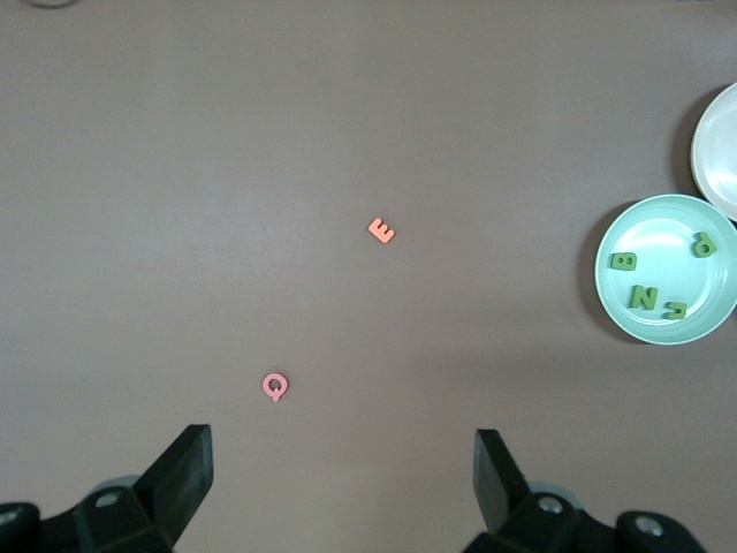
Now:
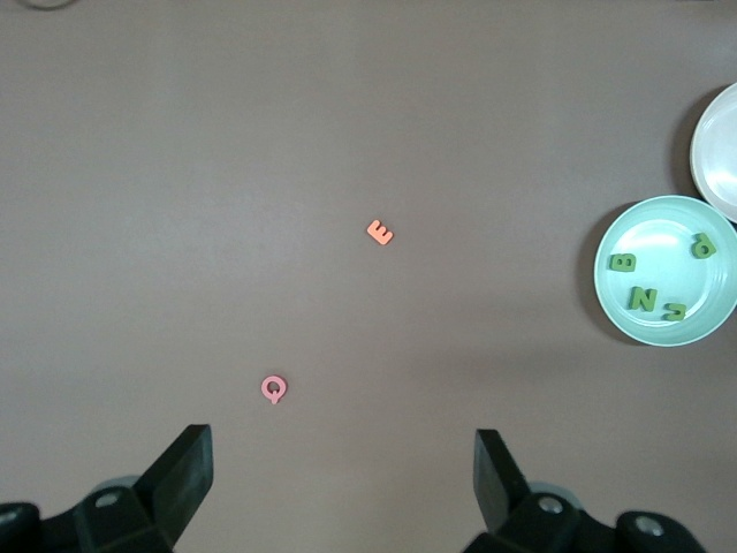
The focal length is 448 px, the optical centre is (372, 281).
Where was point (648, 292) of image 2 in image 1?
[649, 290]
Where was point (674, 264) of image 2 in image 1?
[674, 263]
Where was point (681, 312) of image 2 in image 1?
[681, 311]
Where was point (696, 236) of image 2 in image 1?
[696, 235]
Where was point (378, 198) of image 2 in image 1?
[379, 197]
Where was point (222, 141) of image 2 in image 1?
[225, 139]
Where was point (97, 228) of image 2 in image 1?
[99, 226]
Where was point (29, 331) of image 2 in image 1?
[31, 328]
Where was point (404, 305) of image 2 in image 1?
[406, 303]
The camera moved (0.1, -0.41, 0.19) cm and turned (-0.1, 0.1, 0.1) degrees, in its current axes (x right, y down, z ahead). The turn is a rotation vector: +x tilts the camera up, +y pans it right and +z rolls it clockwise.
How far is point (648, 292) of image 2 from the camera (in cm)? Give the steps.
Same point in image 1: (649, 290)
Lens distortion: small
Without the rotation = (649, 290) rotated by (0.1, -0.1, -0.1) degrees = (648, 289)
Disparity in y = 289 - 292 = -3 px, too small to triangulate
Depth ~ 59.9 cm
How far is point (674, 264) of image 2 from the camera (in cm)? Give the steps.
Same point in image 1: (674, 263)
Lens distortion: small
Without the rotation = (674, 263) rotated by (0.1, -0.1, -0.1) degrees = (673, 262)
Disparity in y = 262 - 264 = -2 px, too small to triangulate
Depth ~ 60.1 cm
